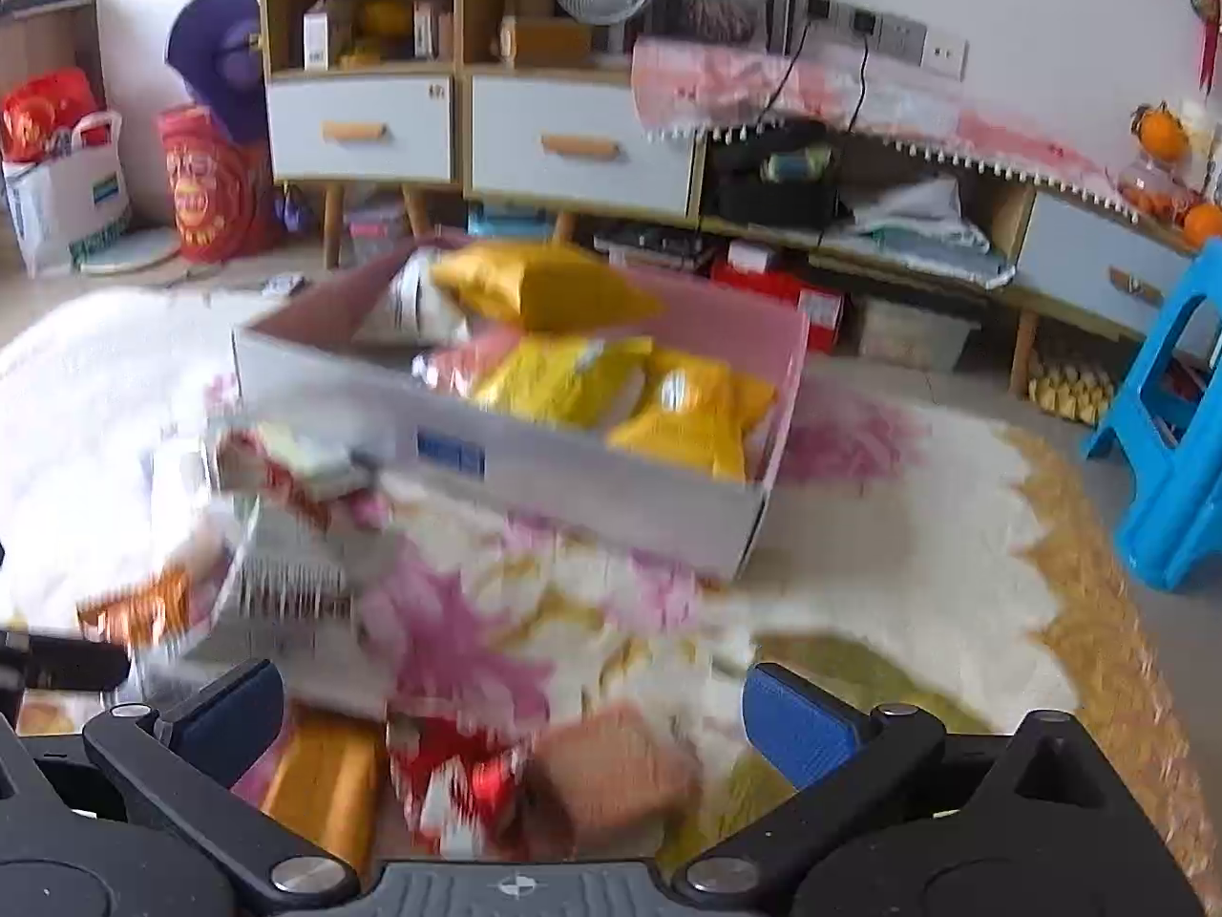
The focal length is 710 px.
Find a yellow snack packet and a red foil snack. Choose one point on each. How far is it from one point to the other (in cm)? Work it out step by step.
Yellow snack packet: at (530, 286), depth ~ 32.4 cm
Red foil snack: at (456, 777), depth ~ 17.0 cm
Offset in the image plane ~ 17.2 cm
Depth offset = 32.4 - 17.0 = 15.4 cm
Distance = sqrt(offset in the image plane**2 + depth offset**2) = sqrt(17.2**2 + 15.4**2) = 23.1 cm
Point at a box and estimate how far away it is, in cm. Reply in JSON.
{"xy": [303, 376], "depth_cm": 30.4}
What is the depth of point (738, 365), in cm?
40.9
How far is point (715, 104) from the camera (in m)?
0.902
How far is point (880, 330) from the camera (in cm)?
105.8
